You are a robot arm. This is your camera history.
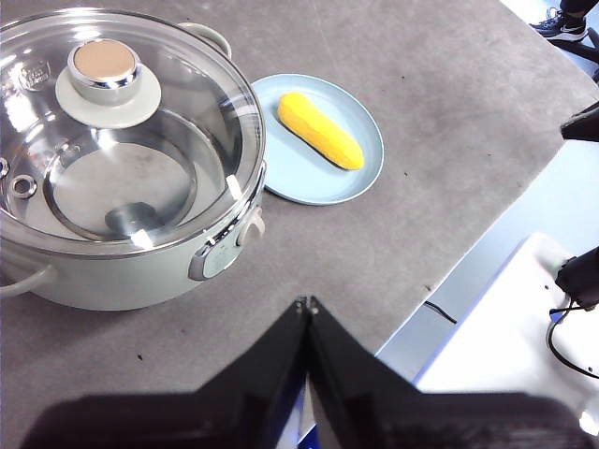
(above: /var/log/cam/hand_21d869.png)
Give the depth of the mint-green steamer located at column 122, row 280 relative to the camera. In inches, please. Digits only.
12.4
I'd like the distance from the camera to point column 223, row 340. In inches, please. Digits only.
16.3
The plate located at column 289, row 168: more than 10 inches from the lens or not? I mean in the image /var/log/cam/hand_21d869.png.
yes
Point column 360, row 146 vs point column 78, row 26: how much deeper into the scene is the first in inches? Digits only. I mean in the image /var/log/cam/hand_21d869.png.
7.6
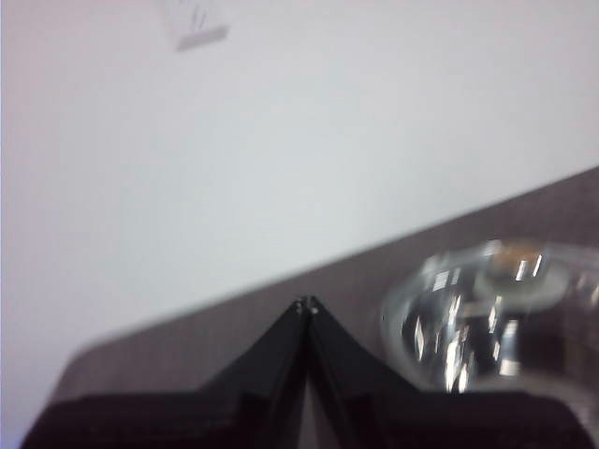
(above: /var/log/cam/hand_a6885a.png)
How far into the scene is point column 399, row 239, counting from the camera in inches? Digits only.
34.1
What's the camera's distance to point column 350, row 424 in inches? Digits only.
2.7
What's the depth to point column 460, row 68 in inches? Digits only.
32.4
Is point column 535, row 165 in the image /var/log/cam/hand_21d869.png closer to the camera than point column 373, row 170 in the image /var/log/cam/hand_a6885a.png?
yes
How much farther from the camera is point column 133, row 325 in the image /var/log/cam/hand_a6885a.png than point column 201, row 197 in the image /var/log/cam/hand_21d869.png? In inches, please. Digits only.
14.6
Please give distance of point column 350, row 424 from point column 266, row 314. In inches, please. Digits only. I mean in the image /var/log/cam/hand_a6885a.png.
27.4
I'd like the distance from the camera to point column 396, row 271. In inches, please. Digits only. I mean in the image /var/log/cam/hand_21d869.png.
19.6
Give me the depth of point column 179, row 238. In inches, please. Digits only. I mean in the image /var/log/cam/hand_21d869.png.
12.0
